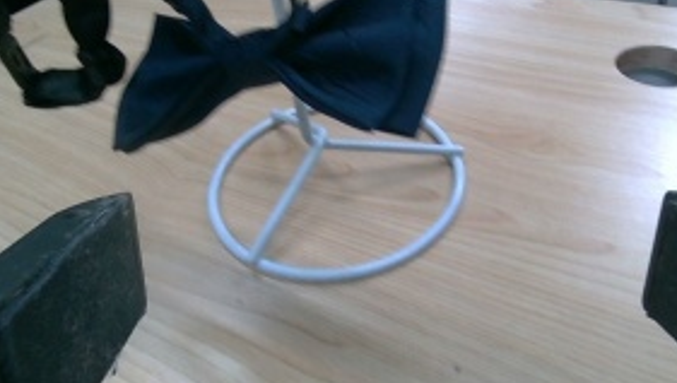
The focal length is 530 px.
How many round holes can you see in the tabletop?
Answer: I can see one round hole in the tabletop.
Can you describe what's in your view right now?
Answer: I see a dark bow tie on a white wire stand with a round base, standing on a light wood-grain table between my dark gripper fingers.
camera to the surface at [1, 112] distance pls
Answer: 37.9 cm
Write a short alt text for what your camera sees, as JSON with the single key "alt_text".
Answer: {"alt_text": "A dark bow tie on a white wire stand with a round base, on a light wooden table"}
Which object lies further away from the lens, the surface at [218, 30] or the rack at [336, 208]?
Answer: The rack at [336, 208]
